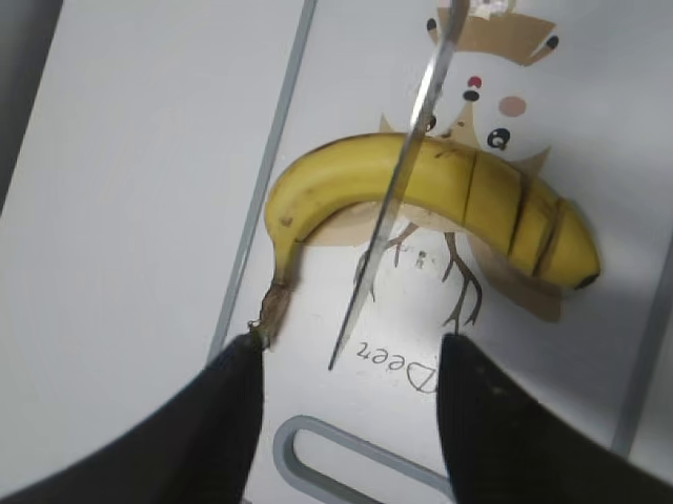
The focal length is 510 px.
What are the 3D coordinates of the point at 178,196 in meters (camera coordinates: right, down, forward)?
(-0.105, -0.025, 0.333)

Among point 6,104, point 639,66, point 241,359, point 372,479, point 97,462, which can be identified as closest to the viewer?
point 97,462

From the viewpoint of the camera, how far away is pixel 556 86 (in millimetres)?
260

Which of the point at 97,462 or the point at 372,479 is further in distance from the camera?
the point at 372,479

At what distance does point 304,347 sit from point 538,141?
0.549 feet

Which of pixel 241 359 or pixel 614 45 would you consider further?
pixel 614 45

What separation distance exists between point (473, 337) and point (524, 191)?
0.259 ft

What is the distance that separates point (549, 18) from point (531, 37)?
1.2 cm

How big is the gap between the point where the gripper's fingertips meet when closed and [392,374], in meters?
0.166

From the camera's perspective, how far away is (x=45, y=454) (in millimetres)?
355

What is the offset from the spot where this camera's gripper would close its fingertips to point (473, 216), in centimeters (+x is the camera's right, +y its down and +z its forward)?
(6.1, -4.1, 12.4)

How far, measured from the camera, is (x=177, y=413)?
8.3 centimetres

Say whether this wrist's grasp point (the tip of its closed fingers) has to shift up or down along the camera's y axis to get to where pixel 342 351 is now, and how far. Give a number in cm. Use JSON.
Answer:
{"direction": "down", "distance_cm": 3.2}

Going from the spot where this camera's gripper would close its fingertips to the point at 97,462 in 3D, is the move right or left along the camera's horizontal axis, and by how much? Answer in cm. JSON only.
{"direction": "left", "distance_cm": 3.5}

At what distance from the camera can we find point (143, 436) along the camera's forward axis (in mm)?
77

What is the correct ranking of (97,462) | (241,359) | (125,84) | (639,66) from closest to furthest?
(97,462) → (241,359) → (639,66) → (125,84)

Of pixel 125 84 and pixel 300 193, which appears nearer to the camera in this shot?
pixel 300 193

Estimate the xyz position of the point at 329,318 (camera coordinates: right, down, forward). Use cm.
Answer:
(-0.6, 4.7, 29.1)

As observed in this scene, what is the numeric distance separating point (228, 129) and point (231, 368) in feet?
0.816

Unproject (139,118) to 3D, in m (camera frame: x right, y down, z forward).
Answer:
(-0.134, -0.078, 0.346)

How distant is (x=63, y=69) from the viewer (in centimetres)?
36.9

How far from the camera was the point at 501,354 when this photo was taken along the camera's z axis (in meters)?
0.261

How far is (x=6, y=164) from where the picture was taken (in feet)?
1.309

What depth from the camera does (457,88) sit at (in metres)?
0.274

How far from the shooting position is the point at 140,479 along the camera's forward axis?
6.5cm

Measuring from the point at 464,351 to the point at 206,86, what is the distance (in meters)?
0.277

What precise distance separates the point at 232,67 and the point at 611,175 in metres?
0.225
